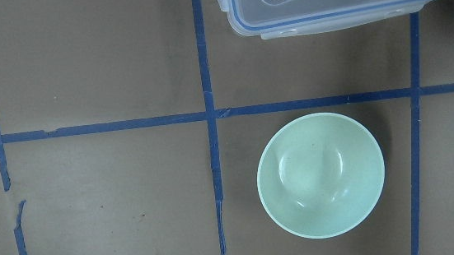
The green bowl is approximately 13.4cm in width.
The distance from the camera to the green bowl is 45.3cm.
